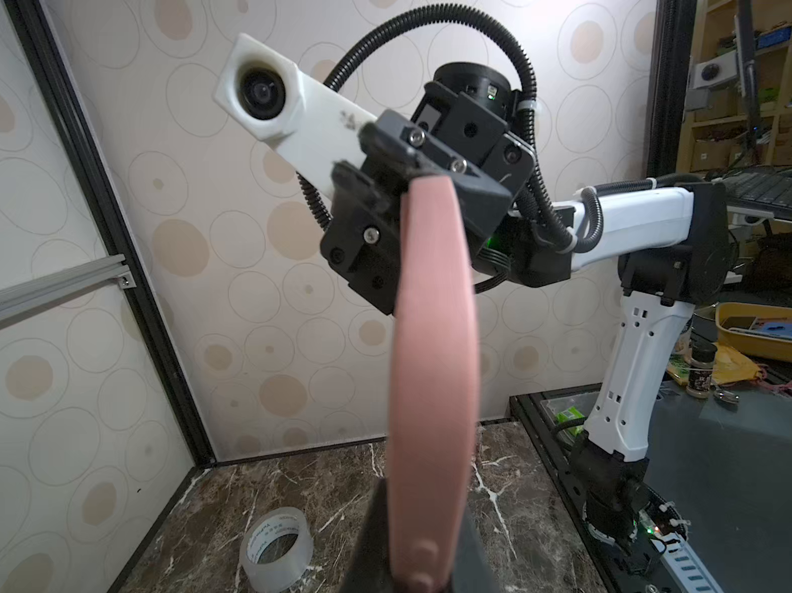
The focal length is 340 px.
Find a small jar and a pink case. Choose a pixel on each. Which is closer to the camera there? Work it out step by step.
Small jar: pixel (705, 350), depth ~ 68.3 cm
Pink case: pixel (433, 466), depth ~ 5.2 cm
Comparison: 5.2 < 68.3
Closer: pink case
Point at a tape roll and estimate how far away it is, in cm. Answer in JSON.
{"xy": [272, 576], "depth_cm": 47.6}
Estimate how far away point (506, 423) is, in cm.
72.6
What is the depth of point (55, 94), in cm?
54.6
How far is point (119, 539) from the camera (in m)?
0.572
